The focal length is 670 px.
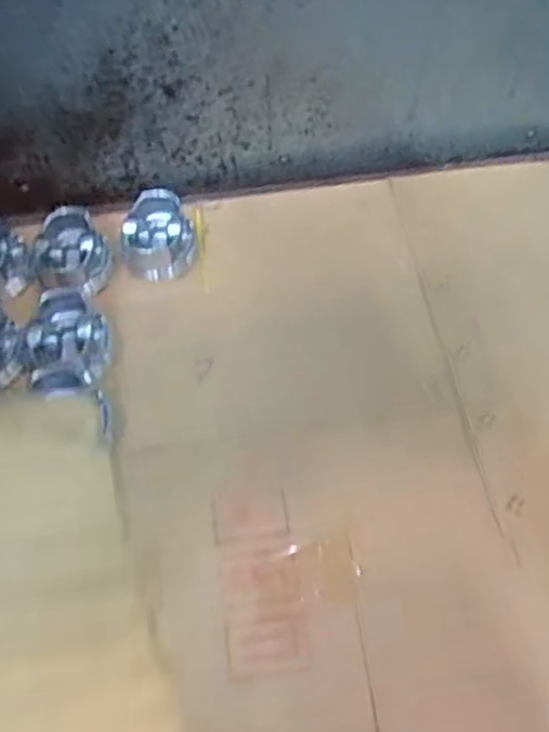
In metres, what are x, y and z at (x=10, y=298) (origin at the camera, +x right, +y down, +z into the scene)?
(-0.260, -0.067, 0.670)

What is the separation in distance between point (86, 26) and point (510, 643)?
0.61 meters

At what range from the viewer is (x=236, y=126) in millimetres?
696

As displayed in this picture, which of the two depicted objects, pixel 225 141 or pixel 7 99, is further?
pixel 225 141

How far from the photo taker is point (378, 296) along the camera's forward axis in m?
0.67

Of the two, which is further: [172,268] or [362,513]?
[172,268]

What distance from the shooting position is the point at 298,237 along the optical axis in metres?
0.71

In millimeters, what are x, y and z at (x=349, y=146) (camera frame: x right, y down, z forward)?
(84, -246, 738)

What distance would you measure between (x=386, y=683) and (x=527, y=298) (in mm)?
369

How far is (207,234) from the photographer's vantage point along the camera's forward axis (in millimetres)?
708

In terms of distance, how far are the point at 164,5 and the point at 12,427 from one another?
1.822 ft

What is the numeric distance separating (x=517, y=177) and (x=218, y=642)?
1.875 ft

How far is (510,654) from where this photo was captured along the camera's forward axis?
493 mm

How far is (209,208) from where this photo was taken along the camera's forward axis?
0.73 meters

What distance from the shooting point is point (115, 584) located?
50.9 cm

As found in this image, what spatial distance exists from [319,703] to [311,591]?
0.07 metres

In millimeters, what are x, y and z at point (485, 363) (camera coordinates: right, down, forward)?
(191, -3, 603)

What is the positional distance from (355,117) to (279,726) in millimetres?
573

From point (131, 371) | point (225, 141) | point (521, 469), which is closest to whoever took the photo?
point (521, 469)

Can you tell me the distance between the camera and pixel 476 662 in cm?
49.3

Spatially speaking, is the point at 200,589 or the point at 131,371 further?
the point at 131,371

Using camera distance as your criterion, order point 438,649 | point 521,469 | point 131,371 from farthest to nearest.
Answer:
point 131,371, point 521,469, point 438,649

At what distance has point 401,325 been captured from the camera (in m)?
0.64
